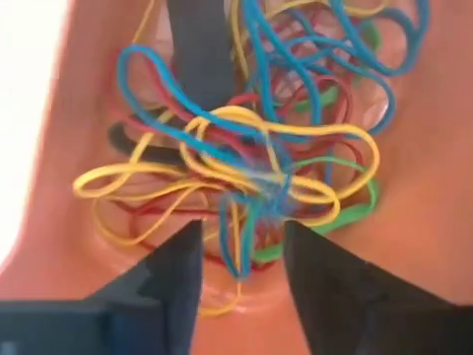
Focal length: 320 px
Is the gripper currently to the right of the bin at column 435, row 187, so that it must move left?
No.

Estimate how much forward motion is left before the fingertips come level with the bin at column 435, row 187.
~1.0 centimetres.

